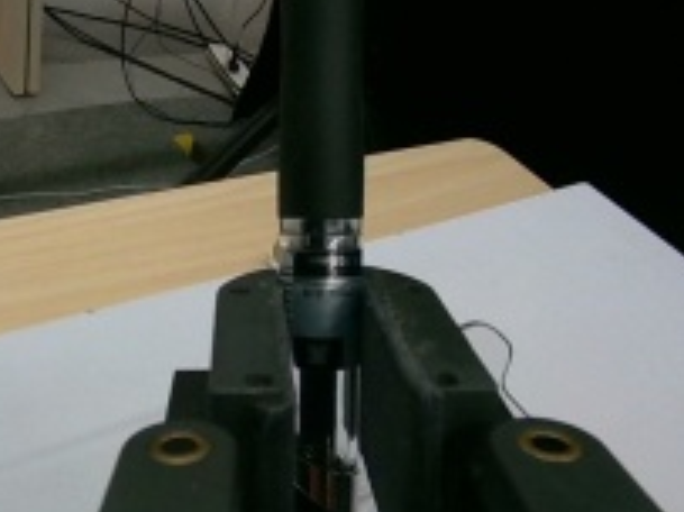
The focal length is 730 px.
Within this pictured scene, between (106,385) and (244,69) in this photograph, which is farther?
(244,69)

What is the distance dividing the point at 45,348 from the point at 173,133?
58.54 inches

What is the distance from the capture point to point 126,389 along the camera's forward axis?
0.995 feet

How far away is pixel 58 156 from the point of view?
1524 mm

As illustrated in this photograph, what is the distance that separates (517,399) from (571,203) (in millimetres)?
219

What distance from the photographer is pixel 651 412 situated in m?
0.401

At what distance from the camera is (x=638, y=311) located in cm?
46.8

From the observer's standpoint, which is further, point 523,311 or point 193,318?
point 523,311

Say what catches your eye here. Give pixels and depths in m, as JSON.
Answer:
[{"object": "slim black pen", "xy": [321, 92], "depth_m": 0.089}]

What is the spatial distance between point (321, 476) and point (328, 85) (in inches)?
1.93

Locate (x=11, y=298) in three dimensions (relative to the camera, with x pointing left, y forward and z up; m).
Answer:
(0.164, 0.348, -0.021)

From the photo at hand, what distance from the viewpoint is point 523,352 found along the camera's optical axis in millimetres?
407

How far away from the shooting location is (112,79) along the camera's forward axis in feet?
6.016

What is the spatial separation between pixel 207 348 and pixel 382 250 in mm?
141

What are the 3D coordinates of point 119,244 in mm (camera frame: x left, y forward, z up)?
(126, 403, 7)

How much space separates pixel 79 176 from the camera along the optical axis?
149.4 cm

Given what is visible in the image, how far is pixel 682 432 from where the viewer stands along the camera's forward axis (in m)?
0.396

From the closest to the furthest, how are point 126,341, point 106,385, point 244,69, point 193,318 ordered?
point 106,385 < point 126,341 < point 193,318 < point 244,69
